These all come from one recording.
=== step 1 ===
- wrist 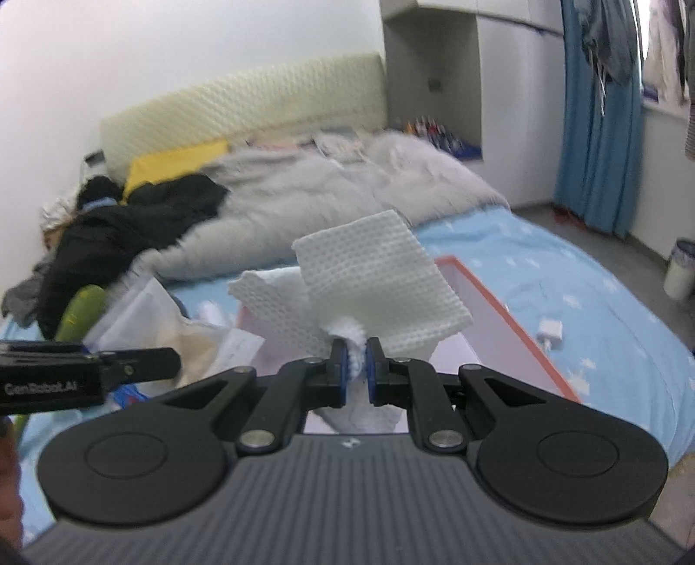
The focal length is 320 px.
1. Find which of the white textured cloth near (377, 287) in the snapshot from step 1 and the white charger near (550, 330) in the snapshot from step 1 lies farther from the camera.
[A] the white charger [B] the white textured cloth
[A] the white charger
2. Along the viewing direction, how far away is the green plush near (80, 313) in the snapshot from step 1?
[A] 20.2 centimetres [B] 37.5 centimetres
[B] 37.5 centimetres
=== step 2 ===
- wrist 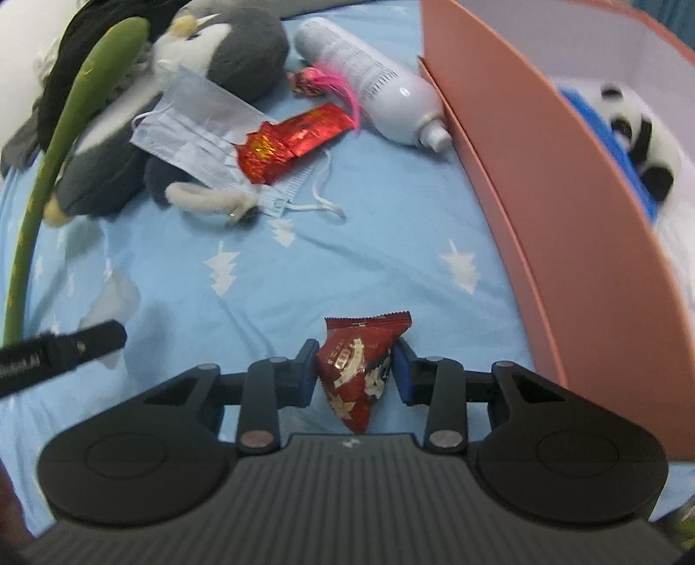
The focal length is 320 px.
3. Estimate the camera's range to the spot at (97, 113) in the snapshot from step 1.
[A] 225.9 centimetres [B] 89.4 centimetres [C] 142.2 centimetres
[C] 142.2 centimetres
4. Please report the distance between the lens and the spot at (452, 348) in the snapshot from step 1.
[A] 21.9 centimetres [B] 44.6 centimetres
[B] 44.6 centimetres
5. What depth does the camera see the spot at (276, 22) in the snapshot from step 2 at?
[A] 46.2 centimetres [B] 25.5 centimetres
[B] 25.5 centimetres
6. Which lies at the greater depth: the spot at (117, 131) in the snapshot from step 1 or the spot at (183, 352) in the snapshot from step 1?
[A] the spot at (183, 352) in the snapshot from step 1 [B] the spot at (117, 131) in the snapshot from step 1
[B] the spot at (117, 131) in the snapshot from step 1
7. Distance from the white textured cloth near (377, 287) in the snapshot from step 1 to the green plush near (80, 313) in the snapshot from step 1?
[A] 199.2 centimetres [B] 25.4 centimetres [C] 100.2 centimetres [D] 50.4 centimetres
[D] 50.4 centimetres
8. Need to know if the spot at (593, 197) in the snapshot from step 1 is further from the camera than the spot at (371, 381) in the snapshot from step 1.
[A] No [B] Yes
[B] Yes
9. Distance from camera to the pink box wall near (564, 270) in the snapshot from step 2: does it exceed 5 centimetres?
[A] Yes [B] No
[A] Yes
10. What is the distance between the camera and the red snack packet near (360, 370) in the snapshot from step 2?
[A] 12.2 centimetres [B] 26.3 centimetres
[A] 12.2 centimetres
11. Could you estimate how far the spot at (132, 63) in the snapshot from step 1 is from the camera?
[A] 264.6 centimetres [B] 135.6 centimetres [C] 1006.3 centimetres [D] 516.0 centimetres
[B] 135.6 centimetres
